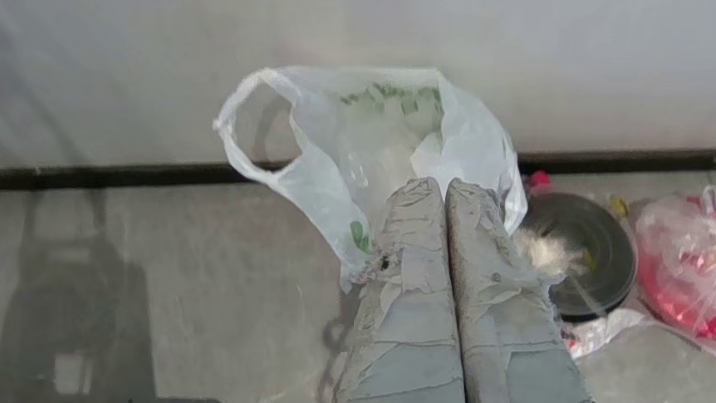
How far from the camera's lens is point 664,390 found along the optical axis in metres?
0.622

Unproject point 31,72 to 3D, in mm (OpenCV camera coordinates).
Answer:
(-372, -146, 639)

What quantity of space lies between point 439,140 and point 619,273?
276mm

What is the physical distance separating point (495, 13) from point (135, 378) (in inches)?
24.29

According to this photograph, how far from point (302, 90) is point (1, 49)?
33.3 cm

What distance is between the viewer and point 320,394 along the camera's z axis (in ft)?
2.181

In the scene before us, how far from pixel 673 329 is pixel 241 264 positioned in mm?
587

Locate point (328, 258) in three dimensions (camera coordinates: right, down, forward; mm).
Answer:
(-41, 81, 751)

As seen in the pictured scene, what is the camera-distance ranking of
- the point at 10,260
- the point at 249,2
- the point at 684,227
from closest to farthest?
the point at 249,2 < the point at 684,227 < the point at 10,260

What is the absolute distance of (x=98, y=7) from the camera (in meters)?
0.552

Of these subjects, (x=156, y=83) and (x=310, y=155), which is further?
(x=156, y=83)

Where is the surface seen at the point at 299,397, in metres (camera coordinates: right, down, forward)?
(-0.073, 0.246, 0.663)

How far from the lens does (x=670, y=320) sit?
2.063ft

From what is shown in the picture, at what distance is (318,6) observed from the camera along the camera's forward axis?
0.541 meters

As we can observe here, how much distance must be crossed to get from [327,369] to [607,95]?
493mm

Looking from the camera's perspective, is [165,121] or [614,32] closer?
[614,32]

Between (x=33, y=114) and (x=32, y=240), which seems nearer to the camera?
(x=33, y=114)

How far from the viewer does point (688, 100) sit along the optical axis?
653 mm

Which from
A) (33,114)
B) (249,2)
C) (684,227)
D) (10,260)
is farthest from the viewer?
(10,260)

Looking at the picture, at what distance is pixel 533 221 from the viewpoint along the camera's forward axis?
677 millimetres

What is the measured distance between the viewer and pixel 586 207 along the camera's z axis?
2.190 feet

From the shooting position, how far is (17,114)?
2.335 ft

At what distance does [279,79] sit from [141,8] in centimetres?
15.1
